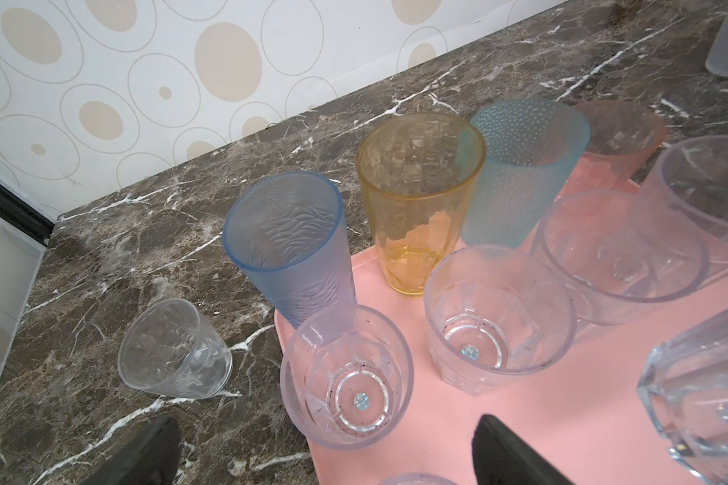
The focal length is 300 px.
How far away is the frosted tumbler @ column 293, row 214 from the hand's fingertips? A rough figure will do. Say it as you would aloud. -> Sixteen centimetres
Can you confirm the pink tray @ column 574, row 409 lies to the right of the end effector? Reply YES or NO. -> YES
Robot self-check: advance 5 centimetres in gripper direction; still short of the pink tray @ column 574, row 409? Reply YES or NO. -> YES
